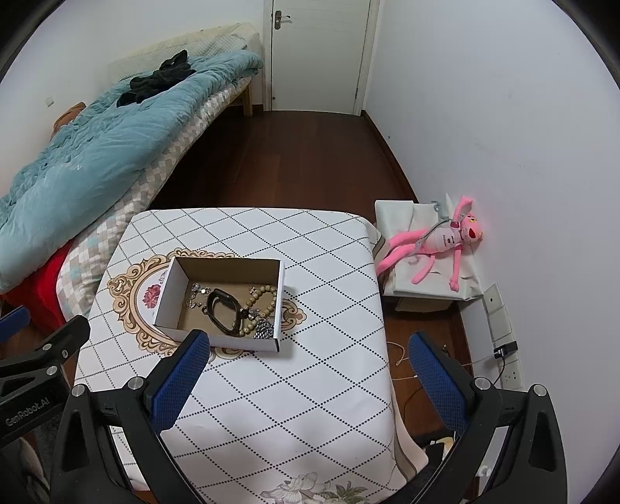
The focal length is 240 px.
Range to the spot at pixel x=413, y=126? roughly 1081 millimetres
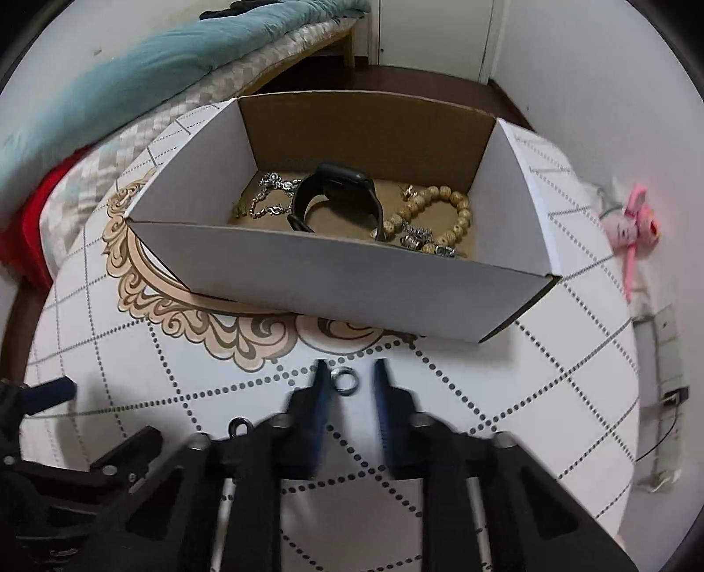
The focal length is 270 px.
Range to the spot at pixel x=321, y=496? roughly 103 millimetres
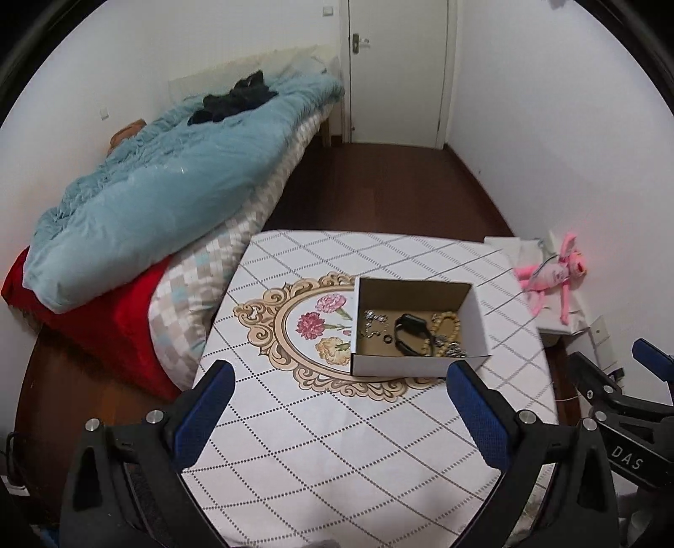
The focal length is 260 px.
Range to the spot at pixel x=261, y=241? roughly 530 millimetres
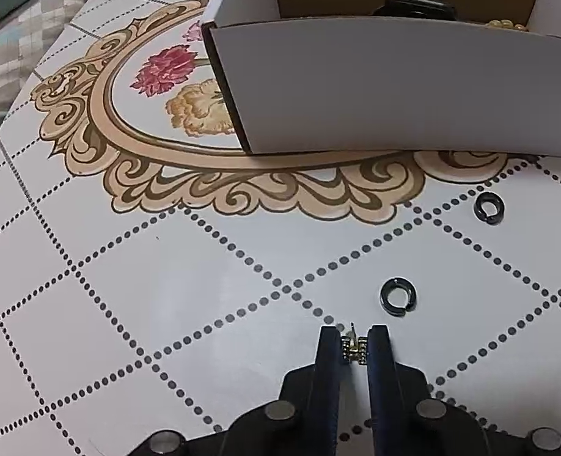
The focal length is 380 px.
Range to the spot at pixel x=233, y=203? roughly 163 millimetres
